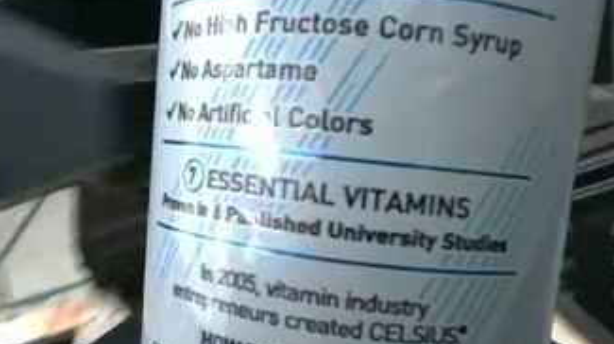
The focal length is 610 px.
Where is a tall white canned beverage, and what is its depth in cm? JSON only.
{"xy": [382, 8], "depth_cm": 6.3}
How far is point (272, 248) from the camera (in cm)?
6.8
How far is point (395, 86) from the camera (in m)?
0.063
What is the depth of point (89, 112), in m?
0.090
